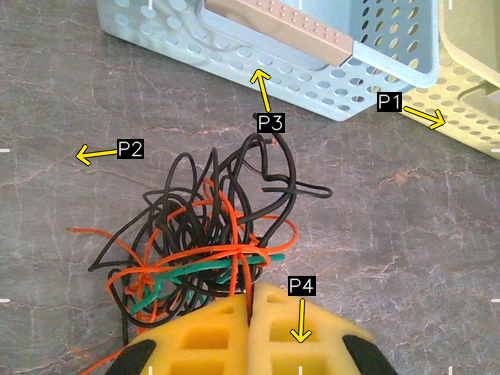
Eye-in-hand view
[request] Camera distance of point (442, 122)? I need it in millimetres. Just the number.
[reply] 287
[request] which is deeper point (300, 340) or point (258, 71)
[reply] point (258, 71)
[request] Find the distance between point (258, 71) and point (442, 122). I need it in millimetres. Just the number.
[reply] 196
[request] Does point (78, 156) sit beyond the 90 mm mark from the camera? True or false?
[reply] True.
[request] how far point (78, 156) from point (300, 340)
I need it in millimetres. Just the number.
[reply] 165
